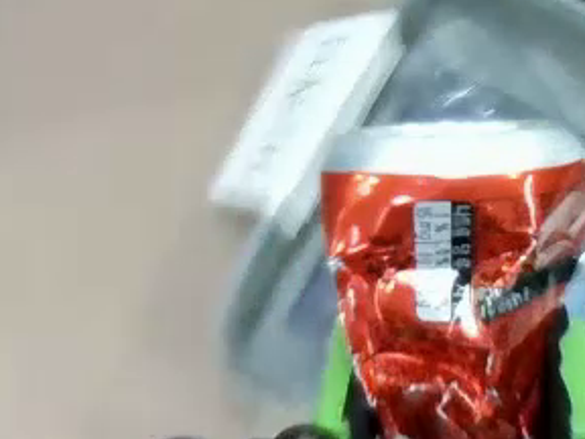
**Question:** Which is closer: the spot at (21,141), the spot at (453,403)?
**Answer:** The spot at (453,403) is nearer.

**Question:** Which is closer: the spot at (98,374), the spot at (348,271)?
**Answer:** The spot at (348,271) is nearer.

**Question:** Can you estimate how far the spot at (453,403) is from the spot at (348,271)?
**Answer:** ~3.0 cm

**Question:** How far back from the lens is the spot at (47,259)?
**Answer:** That's 48.4 cm.

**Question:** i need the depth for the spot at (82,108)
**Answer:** About 52.6 cm from the camera.

